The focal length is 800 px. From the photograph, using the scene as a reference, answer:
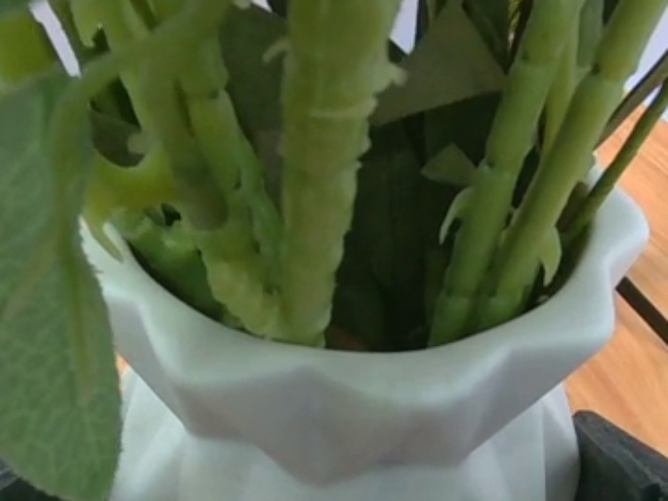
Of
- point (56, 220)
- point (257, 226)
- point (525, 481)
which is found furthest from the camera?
point (525, 481)

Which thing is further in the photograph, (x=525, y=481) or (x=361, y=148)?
(x=525, y=481)

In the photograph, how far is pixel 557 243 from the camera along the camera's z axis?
0.105 meters

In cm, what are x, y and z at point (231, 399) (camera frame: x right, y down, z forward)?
(-1.2, 1.7, 9.1)

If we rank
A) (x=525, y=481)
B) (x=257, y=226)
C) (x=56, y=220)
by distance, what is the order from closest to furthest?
(x=56, y=220), (x=257, y=226), (x=525, y=481)

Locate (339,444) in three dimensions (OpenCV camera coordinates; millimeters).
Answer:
(1, 23, 95)

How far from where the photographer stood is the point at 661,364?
0.403m

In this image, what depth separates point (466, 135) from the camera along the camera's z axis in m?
0.092

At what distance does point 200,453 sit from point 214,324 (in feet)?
0.075

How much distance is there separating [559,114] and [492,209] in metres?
0.013

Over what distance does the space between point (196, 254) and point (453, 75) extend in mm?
35

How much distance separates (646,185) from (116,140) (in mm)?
496

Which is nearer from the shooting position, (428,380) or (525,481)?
(428,380)

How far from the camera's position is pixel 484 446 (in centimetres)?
10.6

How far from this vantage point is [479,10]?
0.287ft

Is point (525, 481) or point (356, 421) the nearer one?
point (356, 421)

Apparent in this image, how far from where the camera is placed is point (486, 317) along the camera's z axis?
101 mm

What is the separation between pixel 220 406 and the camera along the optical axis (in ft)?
0.302

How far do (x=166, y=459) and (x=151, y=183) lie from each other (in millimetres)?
43

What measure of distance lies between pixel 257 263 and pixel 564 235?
0.146 ft

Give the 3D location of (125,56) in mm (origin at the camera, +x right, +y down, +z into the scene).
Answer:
(-18, -17, 72)

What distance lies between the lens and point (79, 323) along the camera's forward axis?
6.7 centimetres

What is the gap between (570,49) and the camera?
0.083 metres
